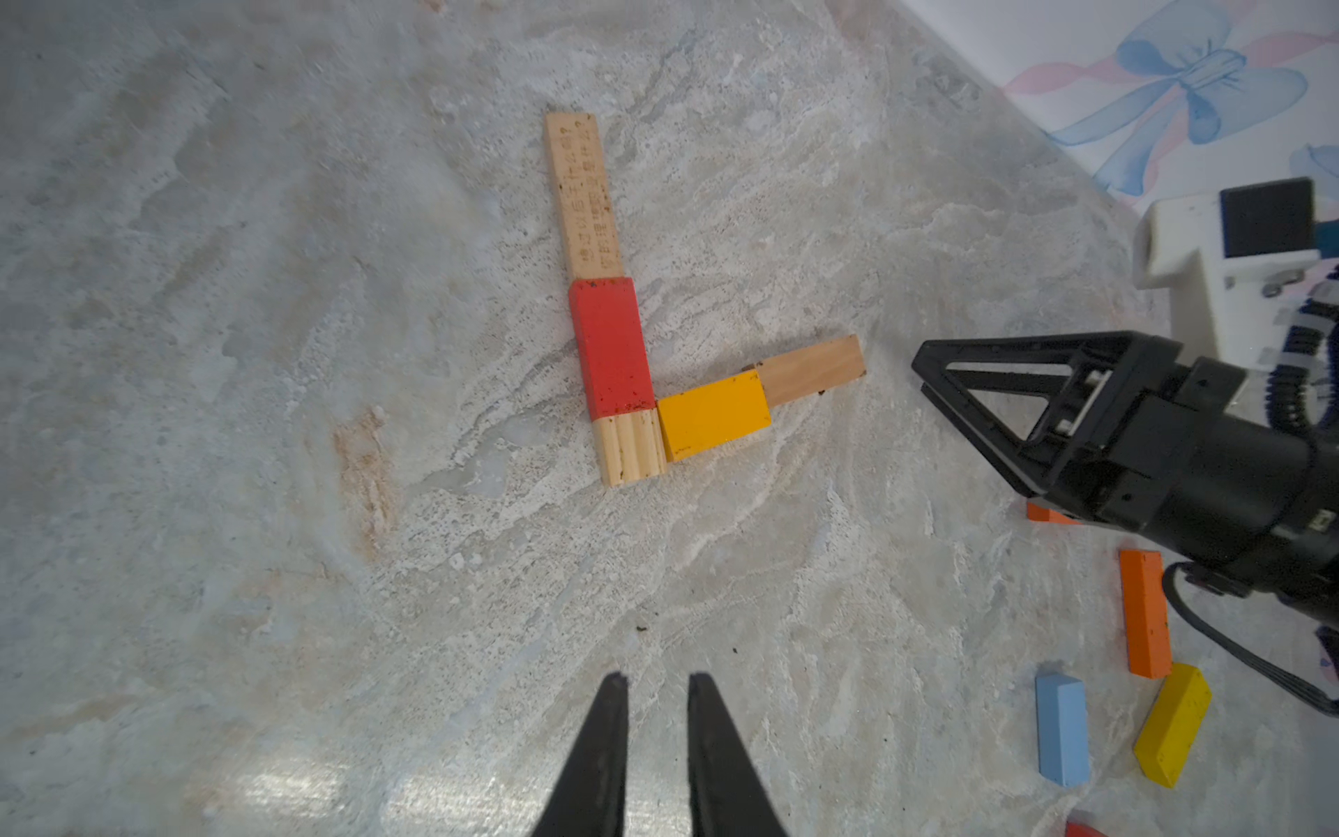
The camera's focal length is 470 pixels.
- depth of the short wood block @ column 630, row 446 (centimeters): 21.7
- object width the short wood block @ column 630, row 446 (centimeters): 3.1
- measured depth of the yellow block @ column 1169, row 734 (centimeters): 36.2
- the short wood block @ column 630, row 446 ↔ the yellow block @ column 1169, row 734 distance (centimeters): 48.4
- true width of the red block @ column 611, row 347 (centimeters): 3.1
